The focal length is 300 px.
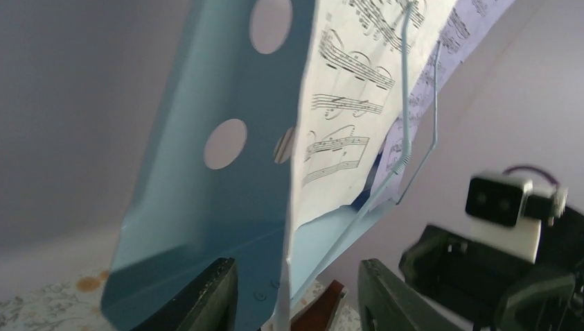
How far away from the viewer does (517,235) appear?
0.251 m

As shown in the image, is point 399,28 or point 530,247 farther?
point 530,247

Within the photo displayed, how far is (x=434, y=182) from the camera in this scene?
779 millimetres

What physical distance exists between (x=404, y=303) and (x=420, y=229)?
82.2 centimetres

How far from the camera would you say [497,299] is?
0.244 meters

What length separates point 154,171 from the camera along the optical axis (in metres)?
0.086

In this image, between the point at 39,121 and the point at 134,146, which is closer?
the point at 39,121

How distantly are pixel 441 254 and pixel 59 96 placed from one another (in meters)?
0.525

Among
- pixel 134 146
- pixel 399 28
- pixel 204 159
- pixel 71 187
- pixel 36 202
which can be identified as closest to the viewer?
pixel 204 159

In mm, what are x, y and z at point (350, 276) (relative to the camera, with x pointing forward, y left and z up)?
(910, -177, -337)

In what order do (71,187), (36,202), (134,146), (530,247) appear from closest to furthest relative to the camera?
(530,247), (36,202), (71,187), (134,146)

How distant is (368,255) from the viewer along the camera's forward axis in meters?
0.879

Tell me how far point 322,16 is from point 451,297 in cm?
26.7

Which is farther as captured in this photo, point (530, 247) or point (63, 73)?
point (63, 73)

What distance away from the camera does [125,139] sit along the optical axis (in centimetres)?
54.1

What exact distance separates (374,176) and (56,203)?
0.522 m

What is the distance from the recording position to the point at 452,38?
0.337 metres

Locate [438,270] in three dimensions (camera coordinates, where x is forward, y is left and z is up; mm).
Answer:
(277, -136, -97)

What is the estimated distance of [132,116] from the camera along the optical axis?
53.0 cm

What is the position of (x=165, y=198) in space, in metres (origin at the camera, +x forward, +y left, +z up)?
(0.094, 0.040, -0.010)

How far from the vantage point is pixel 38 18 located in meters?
0.366

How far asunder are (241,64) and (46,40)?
436mm

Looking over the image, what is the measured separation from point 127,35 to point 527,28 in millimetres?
814
